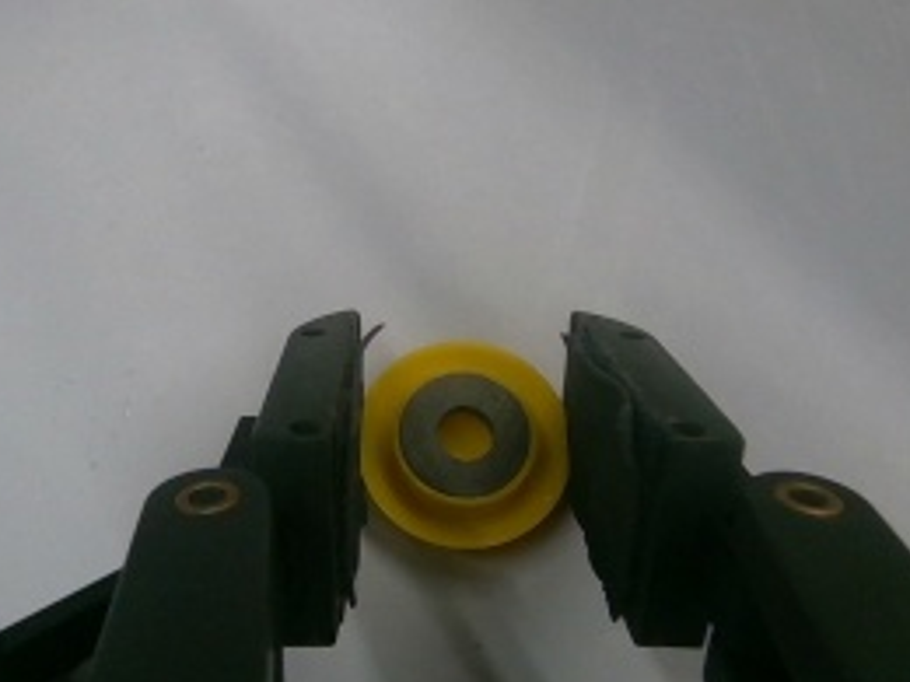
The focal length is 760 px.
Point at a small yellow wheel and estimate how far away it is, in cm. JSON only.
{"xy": [435, 498], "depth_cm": 9.0}
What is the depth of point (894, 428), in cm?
11.4
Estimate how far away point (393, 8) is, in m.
0.154
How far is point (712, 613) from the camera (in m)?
0.073
